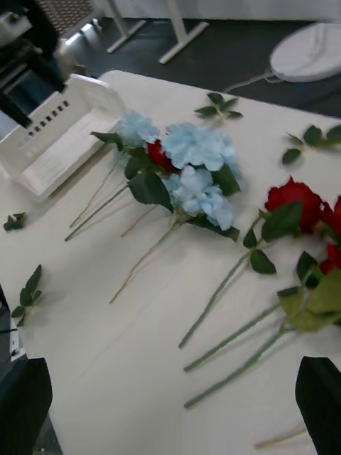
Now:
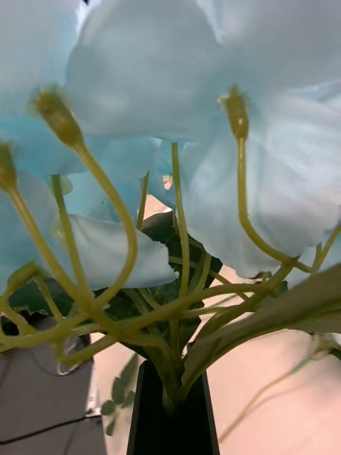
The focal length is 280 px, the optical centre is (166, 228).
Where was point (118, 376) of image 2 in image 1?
[24, 286]
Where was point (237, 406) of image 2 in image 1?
[122, 275]
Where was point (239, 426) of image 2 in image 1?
[123, 287]
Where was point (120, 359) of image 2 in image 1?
[24, 274]
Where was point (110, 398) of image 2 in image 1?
[19, 305]
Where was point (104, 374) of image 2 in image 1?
[11, 289]
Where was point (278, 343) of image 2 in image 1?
[150, 226]
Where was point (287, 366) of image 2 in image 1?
[156, 239]
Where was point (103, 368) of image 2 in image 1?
[9, 285]
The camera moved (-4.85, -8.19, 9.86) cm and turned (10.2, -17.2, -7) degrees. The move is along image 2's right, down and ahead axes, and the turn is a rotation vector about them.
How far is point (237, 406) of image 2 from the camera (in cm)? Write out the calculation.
Match in image 1: (122, 275)
Lens distortion: small
Without the rotation = (122, 275) rotated by (-10.2, 17.2, 7) degrees = (198, 327)
Disparity in y = 327 - 406 = -79 px
Pixels from centre = 327 - 228 = 99 px
Depth = (focal length · move down - pixels from centre · move ahead) / disparity = (280 · (-8.19) - 99 · 9.86) / (-79) = (-2293.2 - 976.14) / (-79) = -3269.34 / (-79) = 41.4 cm
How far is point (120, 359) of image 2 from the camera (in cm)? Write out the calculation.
Match in image 1: (24, 274)
Lens distortion: small
Without the rotation = (24, 274) rotated by (-10.2, 17.2, 7) degrees = (108, 308)
Disparity in y = 308 - 359 = -51 px
Pixels from centre = 308 - 228 = 80 px
Depth = (focal length · move down - pixels from centre · move ahead) / disparity = (280 · (-8.19) - 80 · 9.86) / (-51) = (-2293.2 - 788.8) / (-51) = -3082 / (-51) = 60.4 cm
